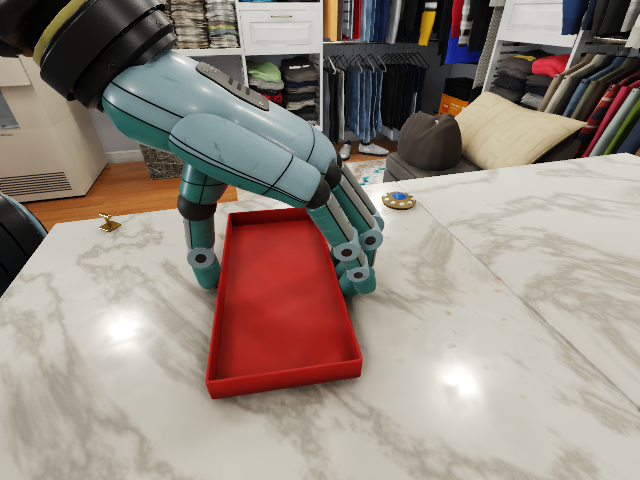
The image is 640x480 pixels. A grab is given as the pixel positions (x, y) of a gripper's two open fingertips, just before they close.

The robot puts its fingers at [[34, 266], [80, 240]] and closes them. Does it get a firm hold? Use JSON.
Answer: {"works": false, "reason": "misses"}

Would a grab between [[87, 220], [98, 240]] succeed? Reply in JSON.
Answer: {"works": false, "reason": "misses"}

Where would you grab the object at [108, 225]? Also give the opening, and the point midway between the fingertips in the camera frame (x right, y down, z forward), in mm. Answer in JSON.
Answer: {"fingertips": [[93, 229], [125, 220]], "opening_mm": 31, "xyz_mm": [-227, -16, 347]}

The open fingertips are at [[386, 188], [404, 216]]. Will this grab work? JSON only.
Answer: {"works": true}

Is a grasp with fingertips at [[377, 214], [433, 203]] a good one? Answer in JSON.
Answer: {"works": false, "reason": "slips"}

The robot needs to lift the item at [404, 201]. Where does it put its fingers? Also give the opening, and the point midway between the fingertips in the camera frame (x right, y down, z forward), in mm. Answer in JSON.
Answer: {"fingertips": [[387, 189], [406, 215]], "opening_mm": 67, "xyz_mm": [92, -47, 391]}

